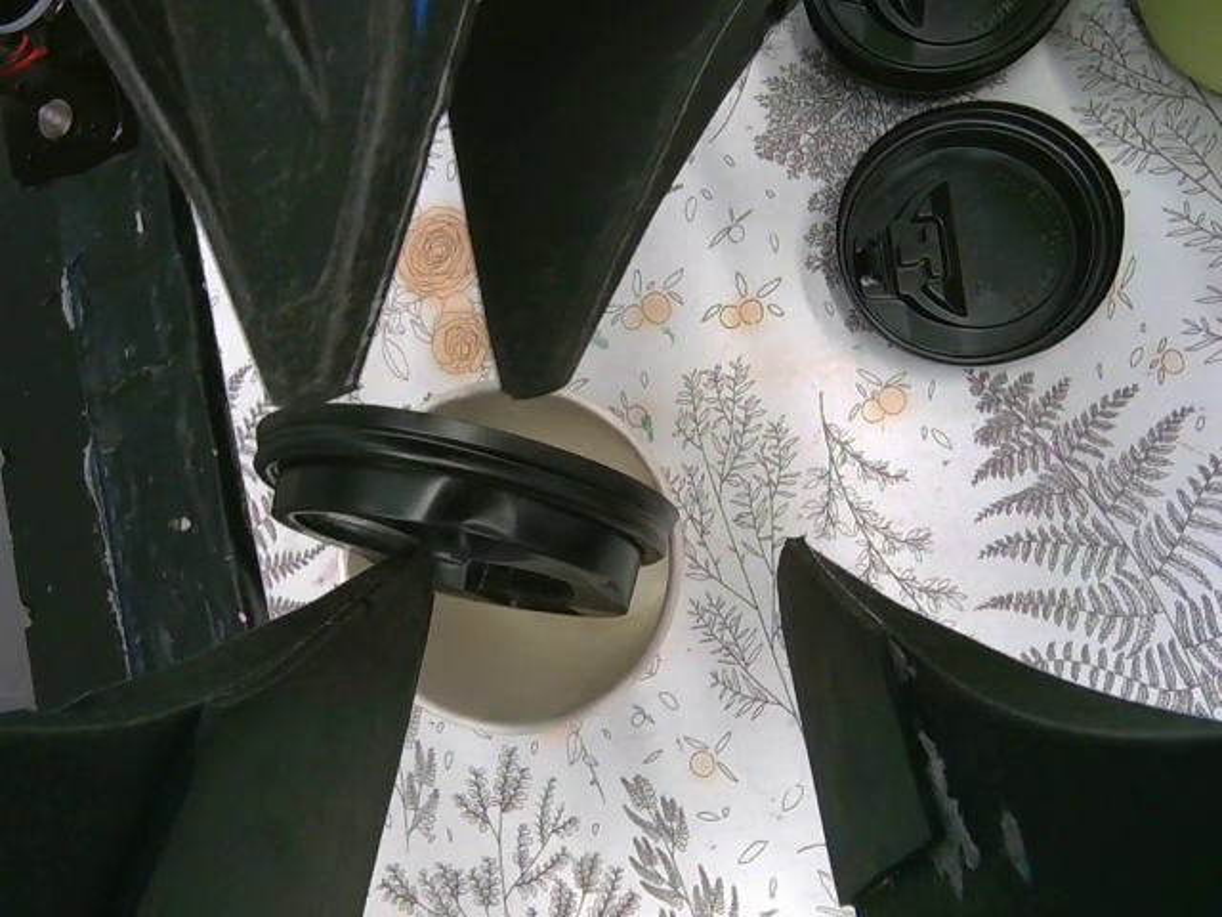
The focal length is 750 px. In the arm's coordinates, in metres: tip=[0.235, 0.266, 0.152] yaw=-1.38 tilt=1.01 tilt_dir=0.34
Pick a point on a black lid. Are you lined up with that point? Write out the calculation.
Black lid: pixel (531, 526)
Where the gripper would land if it went straight down: (604, 563)
Error right in the picture ≈ -0.007 m
Error up in the picture ≈ 0.006 m
Picture right, in the arm's axes = (cos(yaw), sin(yaw)) = (cos(-1.38), sin(-1.38)) = (0.190, -0.982)
Picture up, in the arm's axes = (-sin(yaw), cos(yaw)) = (0.982, 0.190)
Move = error right × picture right + error up × picture up = -0.007 × (0.190, -0.982) + 0.006 × (0.982, 0.190) = (0.005, 0.008) m
Target = tip + move = (0.235, 0.266) + (0.005, 0.008) = (0.240, 0.274) m
Length of the move = √(0.005² + 0.008²) = 0.009 m
Lined up (within 0.02 m)? 0.009 < 0.02, so yes
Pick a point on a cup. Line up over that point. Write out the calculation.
Cup: pixel (506, 669)
Where the gripper would land if it went straight down: (604, 563)
Error right in the picture ≈ -0.037 m
Error up in the picture ≈ -0.028 m
Picture right, in the arm's axes = (cos(yaw), sin(yaw)) = (cos(-1.38), sin(-1.38)) = (0.190, -0.982)
Picture up, in the arm's axes = (-sin(yaw), cos(yaw)) = (0.982, 0.190)
Move = error right × picture right + error up × picture up = -0.037 × (0.190, -0.982) + (-0.028) × (0.982, 0.190) = (-0.035, 0.031) m
Target = tip + move = (0.235, 0.266) + (-0.035, 0.031) = (0.200, 0.297) m
Length of the move = √((-0.035)² + 0.031²) = 0.047 m
Lined up before moving (within 0.02 m)? 0.047 ≥ 0.02, so no
